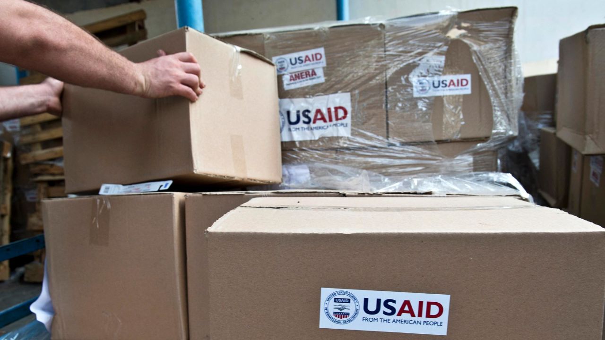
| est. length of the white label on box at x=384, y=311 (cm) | 18.8 |
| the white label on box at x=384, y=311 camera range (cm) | 65.4 |
